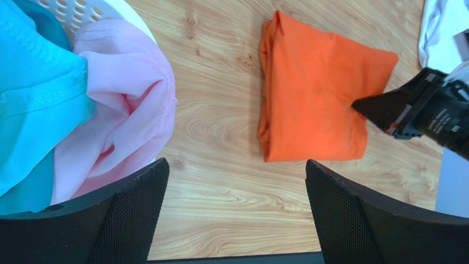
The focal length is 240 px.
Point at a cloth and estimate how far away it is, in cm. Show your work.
Position in the image: (324, 72)
Edges: (288, 160), (333, 33)
Span in pixels = √((333 - 288)² + (160 - 33)²) = 135 px
True span ≈ 21.2 cm
Depth = focal length · true span / span in pixels = 240 · 21.2 / 135 = 37.7 cm
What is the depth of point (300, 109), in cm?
35.2
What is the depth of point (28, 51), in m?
0.146
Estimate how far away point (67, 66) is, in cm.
16.0
